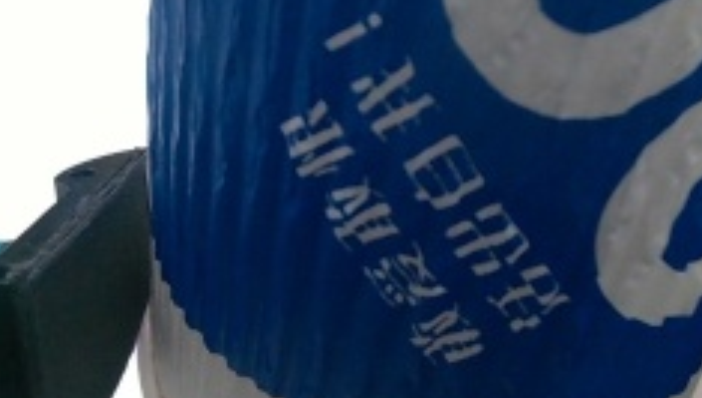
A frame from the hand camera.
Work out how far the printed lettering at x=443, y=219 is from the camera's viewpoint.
approx. 5.3 cm
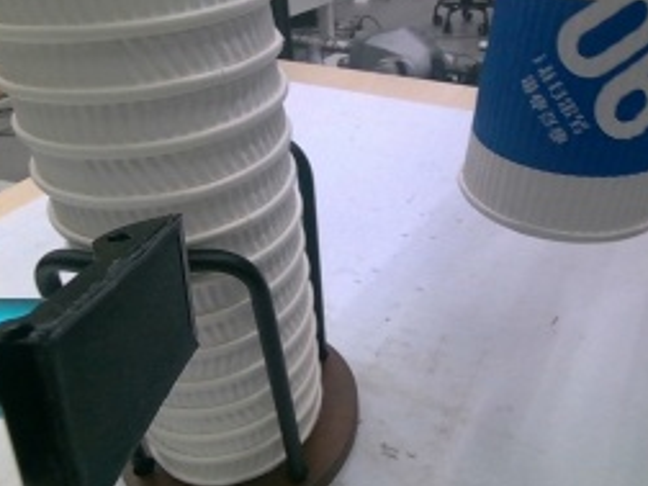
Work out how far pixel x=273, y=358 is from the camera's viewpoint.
approx. 18.7 cm
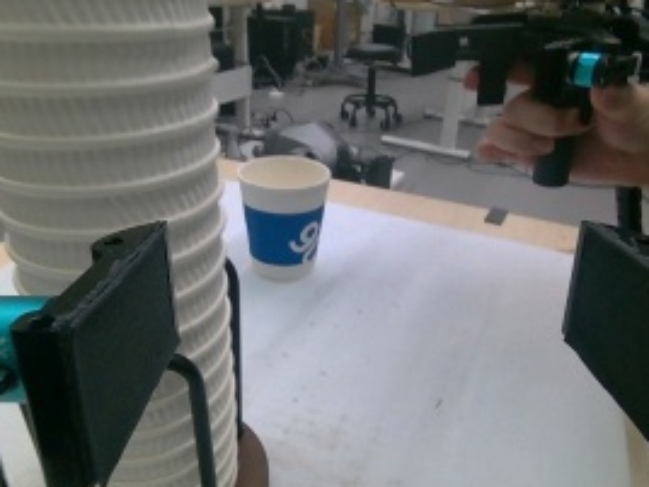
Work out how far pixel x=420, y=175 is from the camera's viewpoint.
approx. 252.3 cm
